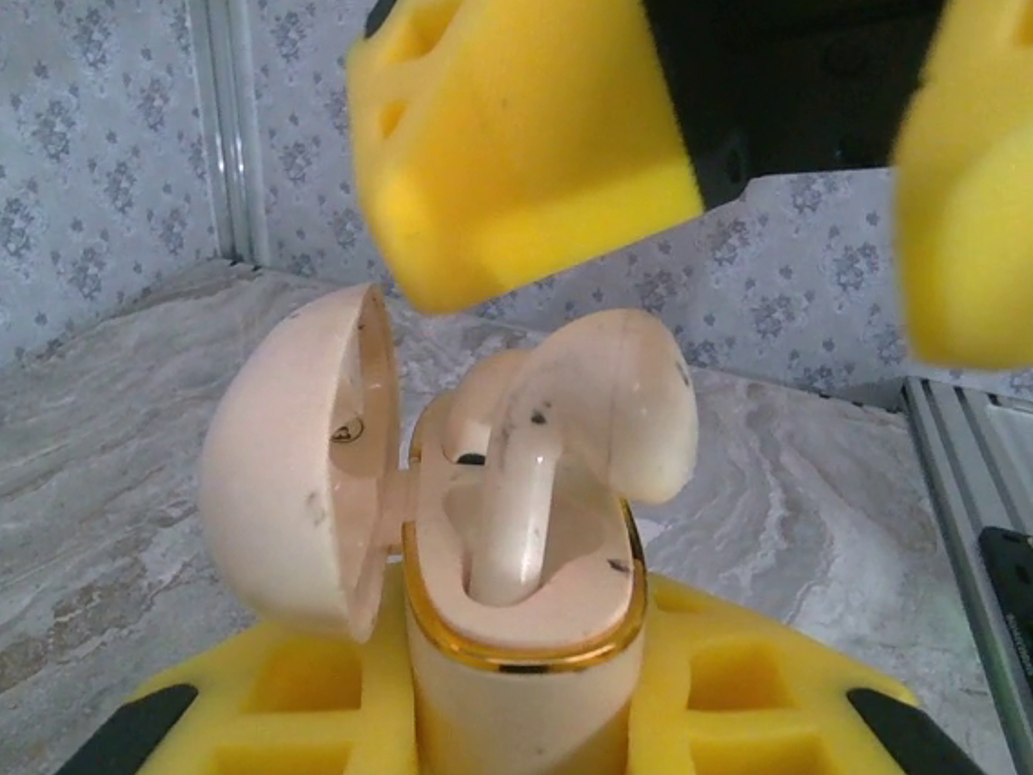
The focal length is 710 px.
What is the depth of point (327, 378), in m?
0.060
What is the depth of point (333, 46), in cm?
69.0
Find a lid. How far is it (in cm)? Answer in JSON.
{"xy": [300, 460], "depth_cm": 5.4}
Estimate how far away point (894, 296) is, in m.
0.633
